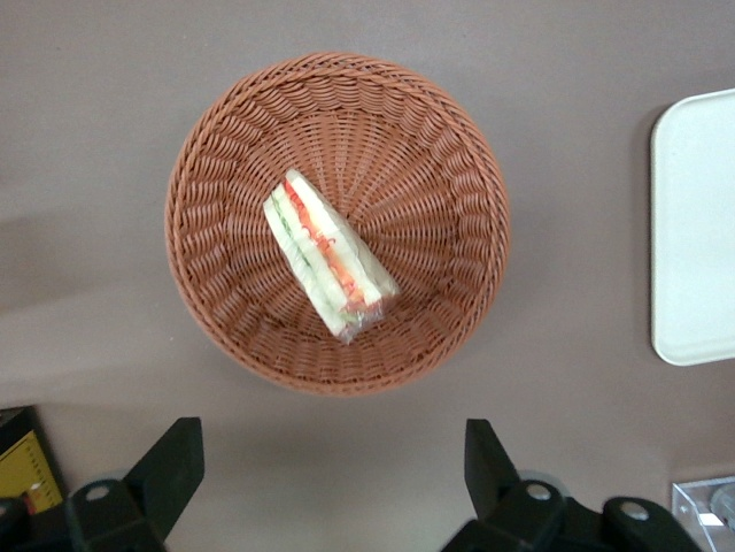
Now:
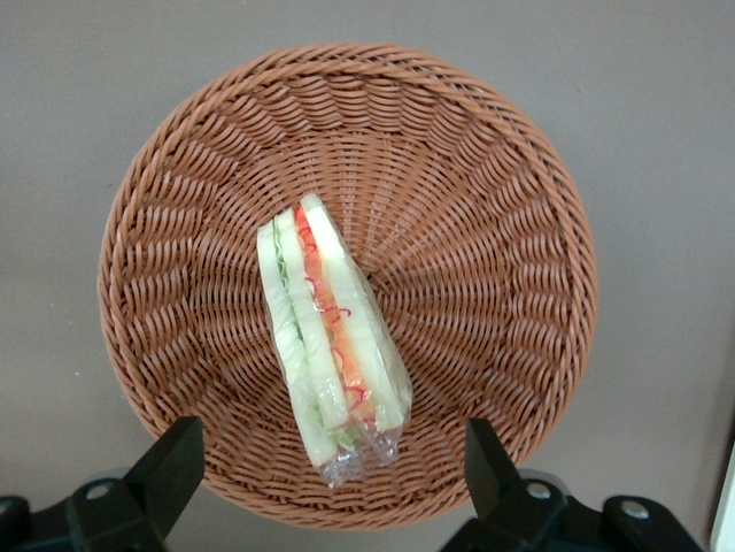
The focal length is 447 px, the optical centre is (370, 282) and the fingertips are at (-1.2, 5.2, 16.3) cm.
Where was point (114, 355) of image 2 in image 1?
[195, 313]
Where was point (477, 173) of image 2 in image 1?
[403, 121]
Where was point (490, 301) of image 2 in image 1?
[439, 210]
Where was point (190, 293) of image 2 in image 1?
[230, 261]
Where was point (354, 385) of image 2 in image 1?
[347, 282]
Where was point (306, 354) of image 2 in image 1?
[313, 273]
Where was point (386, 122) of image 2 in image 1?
[329, 103]
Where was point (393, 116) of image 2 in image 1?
[332, 98]
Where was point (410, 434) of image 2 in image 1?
[410, 319]
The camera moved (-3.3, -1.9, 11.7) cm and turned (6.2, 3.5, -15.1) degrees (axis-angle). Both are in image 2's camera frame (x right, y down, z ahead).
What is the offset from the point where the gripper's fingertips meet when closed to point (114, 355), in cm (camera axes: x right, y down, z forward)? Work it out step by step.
Match in image 1: (195, 313)
Lens distortion: small
Without the rotation = (195, 313) rotated by (-6.2, -3.5, 15.1) degrees = (153, 311)
Disparity in y = 311 − 355 = -44 px
Pixels from centre = 311 − 282 = 29 px
Depth = (focal length × move down − pixels from centre × move ahead) ÷ disparity = (447 × (-1.9) − 29 × 11.7) ÷ (-44) = (-849.3 − 339.3) ÷ (-44) = -1188.6 ÷ (-44) = 27.0 cm
Right of the camera ≈ -15.6 cm
Down from the camera ≈ 4.5 cm
From the fingertips = (right, down, depth) − fingertips = (-15.6, 4.5, 27.0) − (-1.2, 5.2, 16.3) = (-14.4, -0.7, 10.7) cm
Is that point where the fingertips would close? no
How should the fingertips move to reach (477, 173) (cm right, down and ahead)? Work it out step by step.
Match in image 1: (403, 121)
Lens distortion: small
Without the rotation = (403, 121) rotated by (-6.2, -3.5, 15.1) degrees = (408, 184)
Disparity in x = 408 − 477 = -69 px
Pixels from centre = 408 − 370 = 38 px
Depth = (focal length × move right − pixels from centre × move ahead) ÷ disparity = (447 × (-3.3) − 38 × 11.7) ÷ (-69) = (-1475.1 − 444.6) ÷ (-69) = -1919.7 ÷ (-69) = 27.8 cm
Right of the camera = (x − centre x) × depth ÷ focal length = (477 − 370) × 27.8 ÷ 447 = 6.7 cm
Down from the camera = (y − centre y) × depth ÷ focal length = (173 − 282) × 27.8 ÷ 447 = -6.8 cm
From the fingertips = (right, down, depth) − fingertips = (6.7, -6.8, 27.8) − (-1.2, 5.2, 16.3) = (7.9, -12.0, 11.5) cm
Is that point where the fingertips would close? no
